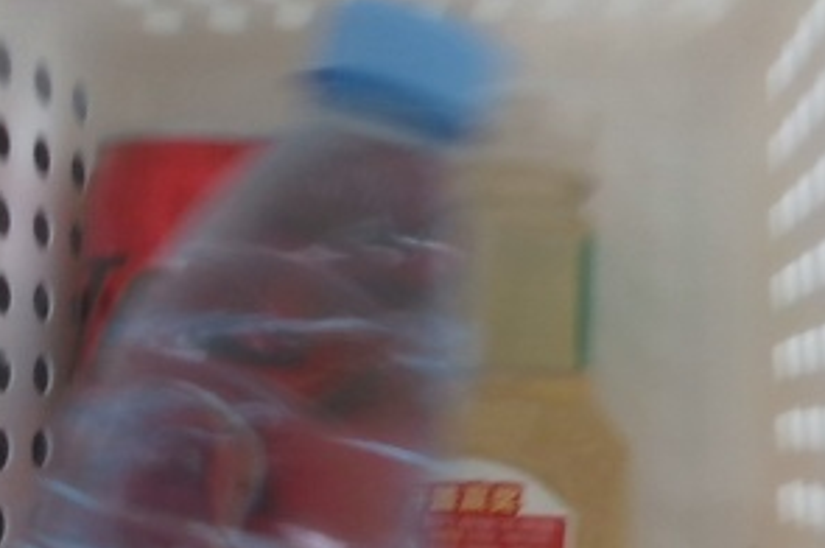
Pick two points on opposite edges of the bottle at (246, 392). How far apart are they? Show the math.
Real size ~ 6.0 cm
Edges: (99, 348), (434, 449)
Apparent size = sqrt((434 - 99)**2 + (449 - 348)**2) = 350 px
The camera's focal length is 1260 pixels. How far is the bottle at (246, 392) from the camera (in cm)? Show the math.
Depth = focal length * real size / apparent size = 1260 * 6.0 / 350 = 21.6 cm
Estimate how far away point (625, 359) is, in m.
0.292
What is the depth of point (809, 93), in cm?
25.8
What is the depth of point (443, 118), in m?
0.223
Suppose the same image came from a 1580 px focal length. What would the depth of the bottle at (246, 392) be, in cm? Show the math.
Depth = focal length * real size / apparent size = 1580 * 6.0 / 350 = 27.1 cm
